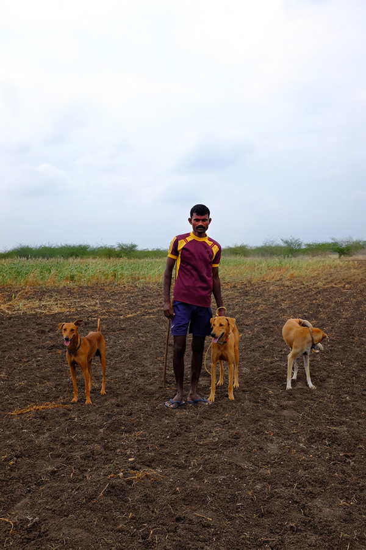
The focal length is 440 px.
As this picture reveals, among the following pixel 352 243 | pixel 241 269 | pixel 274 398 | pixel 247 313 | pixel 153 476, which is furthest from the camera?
pixel 352 243

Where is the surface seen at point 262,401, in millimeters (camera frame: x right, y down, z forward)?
(860, 1367, 4734)

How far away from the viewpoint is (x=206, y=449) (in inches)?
141

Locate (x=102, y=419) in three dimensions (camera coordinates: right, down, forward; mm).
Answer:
(-774, 1392, 4230)

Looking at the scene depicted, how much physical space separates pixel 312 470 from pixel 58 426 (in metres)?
2.26

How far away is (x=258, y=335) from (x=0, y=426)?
506 centimetres

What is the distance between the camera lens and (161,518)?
268cm

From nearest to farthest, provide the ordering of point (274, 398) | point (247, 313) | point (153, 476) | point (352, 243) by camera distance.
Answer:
point (153, 476)
point (274, 398)
point (247, 313)
point (352, 243)

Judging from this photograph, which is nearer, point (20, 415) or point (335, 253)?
point (20, 415)

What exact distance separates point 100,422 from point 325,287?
11824mm

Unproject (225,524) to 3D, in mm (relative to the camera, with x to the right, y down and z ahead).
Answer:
(253, 1486, 2615)

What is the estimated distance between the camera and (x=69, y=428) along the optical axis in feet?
13.2

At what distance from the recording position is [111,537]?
8.22 feet

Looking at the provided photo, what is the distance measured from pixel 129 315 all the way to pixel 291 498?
735 centimetres

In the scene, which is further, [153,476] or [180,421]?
[180,421]

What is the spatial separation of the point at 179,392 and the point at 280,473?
1609mm

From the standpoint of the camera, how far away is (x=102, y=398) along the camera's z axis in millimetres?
4898

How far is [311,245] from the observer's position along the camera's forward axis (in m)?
45.2

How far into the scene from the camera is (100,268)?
1592 cm

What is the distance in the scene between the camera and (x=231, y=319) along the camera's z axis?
16.2 feet

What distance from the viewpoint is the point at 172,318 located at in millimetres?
4664

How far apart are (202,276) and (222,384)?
5.28ft

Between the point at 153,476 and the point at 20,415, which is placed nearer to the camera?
the point at 153,476
